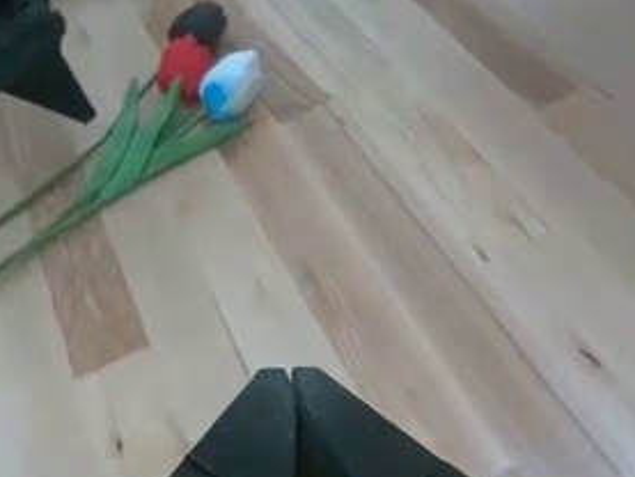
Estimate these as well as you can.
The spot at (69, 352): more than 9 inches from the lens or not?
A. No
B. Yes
B.
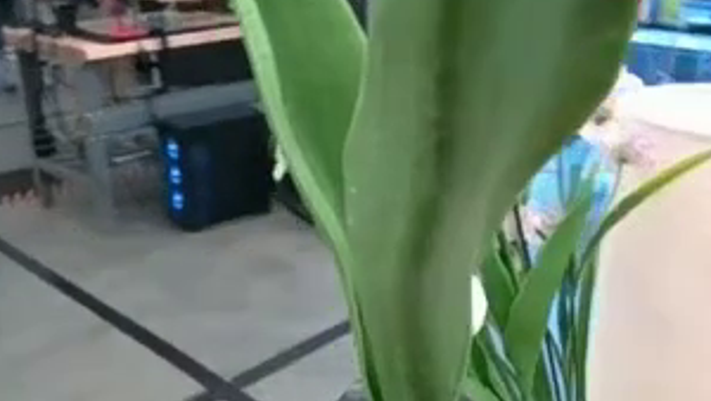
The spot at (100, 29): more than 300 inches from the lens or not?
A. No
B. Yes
A.
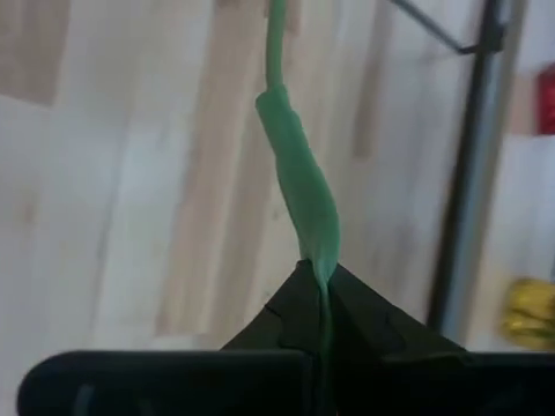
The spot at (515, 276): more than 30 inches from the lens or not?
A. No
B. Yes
A.
